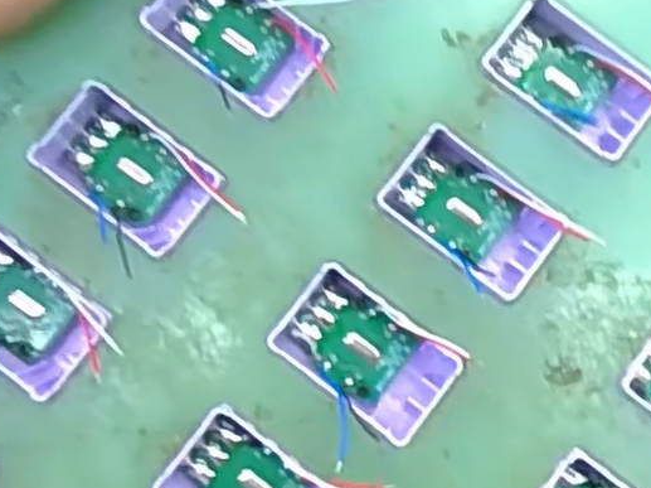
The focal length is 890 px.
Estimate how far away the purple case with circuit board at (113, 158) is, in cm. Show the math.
Endpoints: (57, 118), (194, 222)
True span: about 3.2 cm
Span in the image = sqrt((194 - 57)^2 + (222 - 118)^2) = 172 px
Depth = focal length * true span / span in the image = 890 * 3.2 / 172 = 16.6 cm
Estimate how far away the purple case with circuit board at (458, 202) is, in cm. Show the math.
Endpoints: (404, 160), (541, 267)
True span: about 3.3 cm
Span in the image = sqrt((541 - 404)^2 + (267 - 160)^2) = 174 px
Depth = focal length * true span / span in the image = 890 * 3.3 / 174 = 16.9 cm
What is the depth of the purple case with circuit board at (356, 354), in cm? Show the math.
Endpoints: (297, 298), (438, 403)
True span: about 3.3 cm
Span in the image = sqrt((438 - 297)^2 + (403 - 298)^2) = 176 px
Depth = focal length * true span / span in the image = 890 * 3.3 / 176 = 16.7 cm
